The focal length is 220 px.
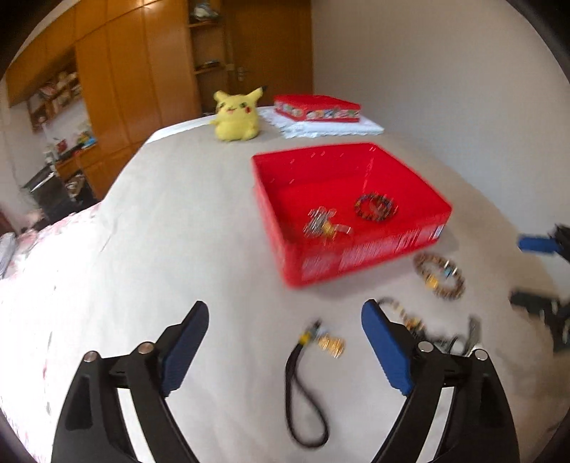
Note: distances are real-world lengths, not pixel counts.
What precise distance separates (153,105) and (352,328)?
2.13 m

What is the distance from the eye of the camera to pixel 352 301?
228mm

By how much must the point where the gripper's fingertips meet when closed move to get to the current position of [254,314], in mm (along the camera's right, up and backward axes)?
(-32, -42, -93)

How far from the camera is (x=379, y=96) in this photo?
124.1cm

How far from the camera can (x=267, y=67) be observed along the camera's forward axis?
1.88 metres

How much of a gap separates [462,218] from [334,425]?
41.1 cm

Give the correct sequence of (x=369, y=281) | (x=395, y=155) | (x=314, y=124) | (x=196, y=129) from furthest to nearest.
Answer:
1. (x=196, y=129)
2. (x=314, y=124)
3. (x=395, y=155)
4. (x=369, y=281)

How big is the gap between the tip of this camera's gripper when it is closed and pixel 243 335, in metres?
0.10

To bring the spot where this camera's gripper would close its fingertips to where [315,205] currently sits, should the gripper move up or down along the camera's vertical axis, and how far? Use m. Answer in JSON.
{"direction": "up", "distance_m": 0.094}

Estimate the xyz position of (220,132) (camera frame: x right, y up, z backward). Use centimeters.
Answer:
(-18.1, 31.2, -54.4)

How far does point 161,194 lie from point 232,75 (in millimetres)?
2291

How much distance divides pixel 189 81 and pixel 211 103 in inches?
17.08

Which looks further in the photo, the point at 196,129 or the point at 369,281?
the point at 196,129

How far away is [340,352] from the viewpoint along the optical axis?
19.0 centimetres

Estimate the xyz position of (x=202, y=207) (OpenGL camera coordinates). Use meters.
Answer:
(-0.141, 0.061, -0.356)

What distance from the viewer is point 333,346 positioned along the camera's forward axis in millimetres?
194

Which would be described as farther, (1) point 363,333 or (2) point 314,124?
(2) point 314,124

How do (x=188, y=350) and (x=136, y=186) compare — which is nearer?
(x=188, y=350)

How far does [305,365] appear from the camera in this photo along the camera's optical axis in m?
0.18

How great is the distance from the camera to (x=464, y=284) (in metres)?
0.23

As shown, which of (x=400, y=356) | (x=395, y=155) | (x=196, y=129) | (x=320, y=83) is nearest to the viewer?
(x=400, y=356)

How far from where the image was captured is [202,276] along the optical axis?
0.844ft

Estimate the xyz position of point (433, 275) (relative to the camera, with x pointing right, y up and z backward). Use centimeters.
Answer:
(19.8, -4.4, -23.9)

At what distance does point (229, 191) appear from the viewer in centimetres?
38.6

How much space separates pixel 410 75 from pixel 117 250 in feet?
5.26

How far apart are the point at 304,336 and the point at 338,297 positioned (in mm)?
60

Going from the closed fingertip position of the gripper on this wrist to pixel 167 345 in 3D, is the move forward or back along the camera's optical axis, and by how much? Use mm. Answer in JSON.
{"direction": "back", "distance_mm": 61}
